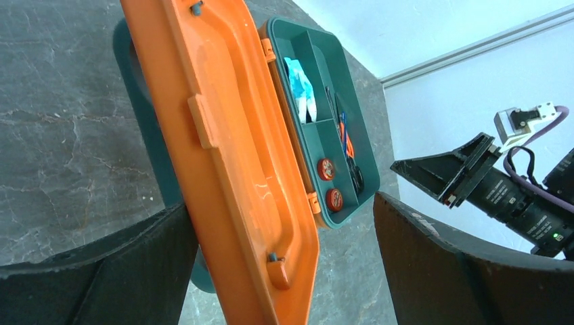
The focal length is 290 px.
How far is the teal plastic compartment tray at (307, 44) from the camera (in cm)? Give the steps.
True size ~ 22.1 cm
Opposite edges: (296, 24), (351, 215)
Size in pixels = sqrt((351 - 296)**2 + (215 - 24)**2) = 199 px
Distance from the camera = focal length * true size / size in pixels = 290 * 22.1 / 199 = 32.2 cm
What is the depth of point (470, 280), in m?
0.068
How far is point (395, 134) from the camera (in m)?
0.900
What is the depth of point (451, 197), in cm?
37.8
